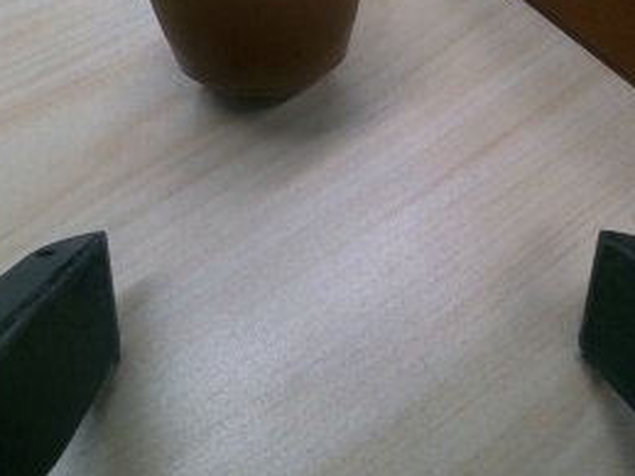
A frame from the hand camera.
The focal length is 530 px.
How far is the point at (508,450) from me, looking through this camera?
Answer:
9.5 cm.
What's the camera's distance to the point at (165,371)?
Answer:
9.9 cm.
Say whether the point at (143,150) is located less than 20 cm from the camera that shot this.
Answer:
Yep.
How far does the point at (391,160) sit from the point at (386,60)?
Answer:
3.0 cm.
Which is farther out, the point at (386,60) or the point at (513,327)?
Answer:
The point at (386,60).
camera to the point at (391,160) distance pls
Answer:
12.0 cm.
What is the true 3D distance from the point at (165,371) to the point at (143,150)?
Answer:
5.1 cm.
